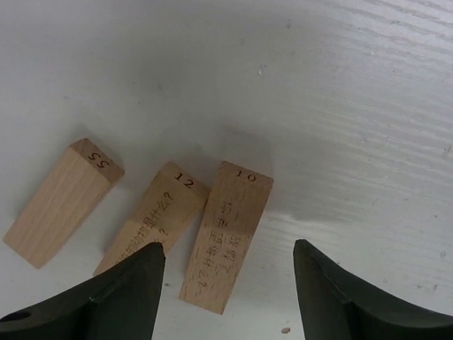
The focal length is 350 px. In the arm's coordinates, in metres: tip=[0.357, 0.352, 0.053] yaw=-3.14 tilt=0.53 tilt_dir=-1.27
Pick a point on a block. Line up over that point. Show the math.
Block: at (84, 175)
Where the gripper would land: (232, 238)
Offset right in the picture ≈ -0.067 m
Offset up in the picture ≈ 0.026 m
Picture right, in the arm's axes = (cos(yaw), sin(yaw)) = (cos(-3.14), sin(-3.14)) = (-1.000, -0.002)
Picture up, in the arm's axes = (-sin(yaw), cos(yaw)) = (0.002, -1.000)
Move = offset right × picture right + offset up × picture up = -0.067 × (-1.000, -0.002) + 0.026 × (0.002, -1.000) = (0.067, -0.026) m
Goal = tip + move = (0.357, 0.352) + (0.067, -0.026) = (0.424, 0.326) m
Length of the move = √(0.067² + (-0.026)²) = 0.072 m
Lined up before moving (within 0.02 m)? 0.072 ≥ 0.02, so no
